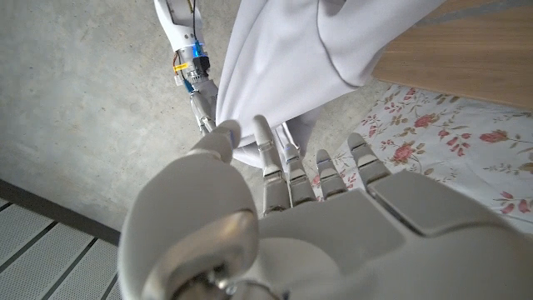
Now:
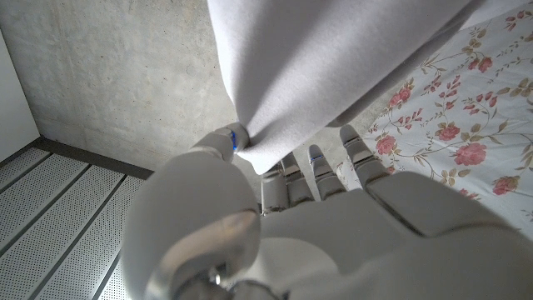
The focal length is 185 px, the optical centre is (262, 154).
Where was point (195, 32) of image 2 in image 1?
[148, 77]
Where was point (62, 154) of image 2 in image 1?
out of view
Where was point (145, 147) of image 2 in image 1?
[54, 172]
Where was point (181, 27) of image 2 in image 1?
[134, 69]
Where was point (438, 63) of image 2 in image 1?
[344, 159]
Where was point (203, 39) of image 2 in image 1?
[155, 86]
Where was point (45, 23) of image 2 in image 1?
out of view
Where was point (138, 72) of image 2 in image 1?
[73, 94]
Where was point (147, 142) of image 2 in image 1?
[59, 168]
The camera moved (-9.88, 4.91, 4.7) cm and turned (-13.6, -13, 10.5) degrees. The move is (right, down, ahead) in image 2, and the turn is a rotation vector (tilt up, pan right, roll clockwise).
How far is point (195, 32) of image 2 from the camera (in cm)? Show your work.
Same point in image 1: (148, 77)
Lens distortion: small, but non-square pixels can throw off triangulation
Depth by eye ≈ 79.1 cm
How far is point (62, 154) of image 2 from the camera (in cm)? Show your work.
Same point in image 1: out of view, so can't triangulate
Depth by eye ≈ 108.3 cm
